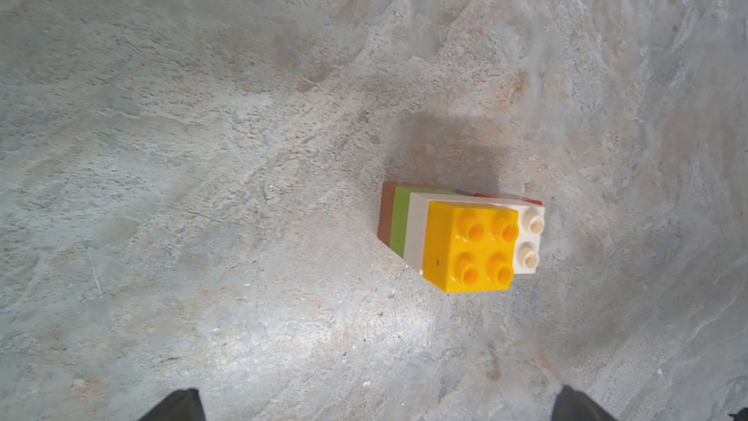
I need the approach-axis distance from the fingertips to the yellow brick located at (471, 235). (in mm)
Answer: 60 mm
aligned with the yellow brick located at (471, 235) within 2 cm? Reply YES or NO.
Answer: NO
